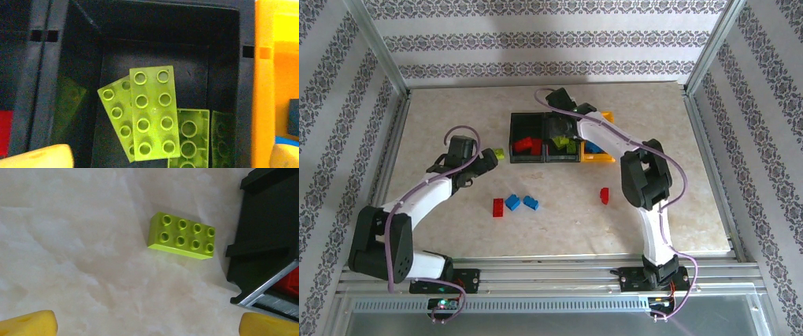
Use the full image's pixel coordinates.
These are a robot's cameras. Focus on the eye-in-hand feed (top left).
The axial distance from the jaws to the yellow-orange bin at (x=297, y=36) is 0.084 m.
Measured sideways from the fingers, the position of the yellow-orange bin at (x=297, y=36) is 0.096 m to the right.
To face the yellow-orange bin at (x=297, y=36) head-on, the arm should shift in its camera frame up.
